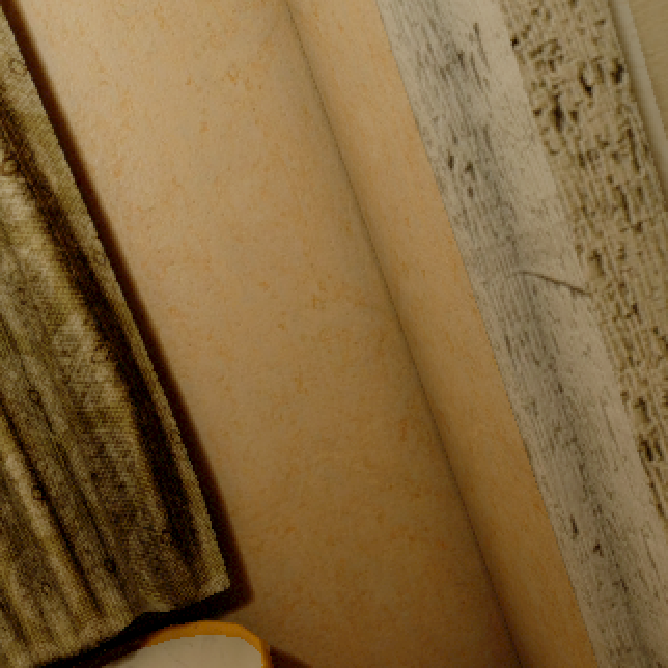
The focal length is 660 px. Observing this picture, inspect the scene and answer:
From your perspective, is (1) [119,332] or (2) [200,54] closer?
(1) [119,332]

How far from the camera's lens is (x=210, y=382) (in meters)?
1.62

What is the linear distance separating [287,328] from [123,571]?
2.36ft

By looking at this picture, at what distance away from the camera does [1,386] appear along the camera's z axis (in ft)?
4.67

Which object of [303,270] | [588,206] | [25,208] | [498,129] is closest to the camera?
[588,206]

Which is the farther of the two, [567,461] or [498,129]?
[567,461]

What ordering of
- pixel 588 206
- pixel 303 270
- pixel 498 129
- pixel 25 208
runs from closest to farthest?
pixel 588 206 < pixel 498 129 < pixel 25 208 < pixel 303 270

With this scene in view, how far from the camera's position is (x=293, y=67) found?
1680 mm

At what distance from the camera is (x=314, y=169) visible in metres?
1.69

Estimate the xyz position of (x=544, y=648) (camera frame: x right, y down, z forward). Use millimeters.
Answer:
(485, 739, 1550)

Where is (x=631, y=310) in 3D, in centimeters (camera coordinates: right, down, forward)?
(37, -2, 92)

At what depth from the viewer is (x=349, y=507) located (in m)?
1.69

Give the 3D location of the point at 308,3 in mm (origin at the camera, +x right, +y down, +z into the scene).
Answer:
(-70, -695, 1539)

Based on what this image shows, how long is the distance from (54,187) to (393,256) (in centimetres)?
77

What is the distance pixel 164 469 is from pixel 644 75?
3.72 ft

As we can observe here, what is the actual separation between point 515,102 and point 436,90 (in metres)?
0.14

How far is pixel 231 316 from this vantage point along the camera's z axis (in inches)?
64.4

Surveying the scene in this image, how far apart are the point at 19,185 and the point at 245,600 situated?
3.69ft

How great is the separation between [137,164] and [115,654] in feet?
3.98

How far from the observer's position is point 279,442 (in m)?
1.65

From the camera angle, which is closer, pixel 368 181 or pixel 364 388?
pixel 368 181

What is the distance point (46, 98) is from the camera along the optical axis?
156 cm

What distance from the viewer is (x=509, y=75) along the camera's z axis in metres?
0.92
